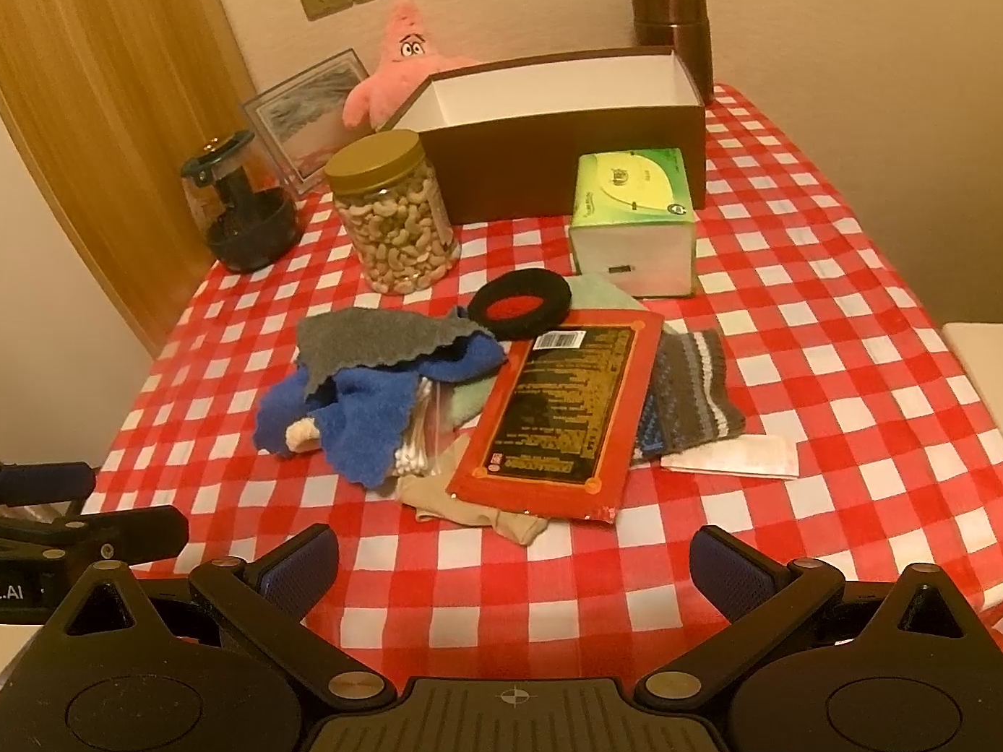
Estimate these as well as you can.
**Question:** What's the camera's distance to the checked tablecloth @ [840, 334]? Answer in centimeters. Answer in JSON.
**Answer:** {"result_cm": 37.4}

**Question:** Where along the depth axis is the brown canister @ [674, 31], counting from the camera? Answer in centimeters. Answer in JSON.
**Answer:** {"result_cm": 60.7}

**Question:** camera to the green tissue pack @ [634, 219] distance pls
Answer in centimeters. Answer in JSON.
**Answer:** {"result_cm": 38.8}

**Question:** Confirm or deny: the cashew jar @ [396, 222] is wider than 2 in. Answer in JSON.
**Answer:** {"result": true}

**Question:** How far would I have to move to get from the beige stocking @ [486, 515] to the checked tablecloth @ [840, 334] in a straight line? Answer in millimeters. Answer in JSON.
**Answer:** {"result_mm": 308}

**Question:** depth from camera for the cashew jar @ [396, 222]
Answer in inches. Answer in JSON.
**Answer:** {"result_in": 18.4}

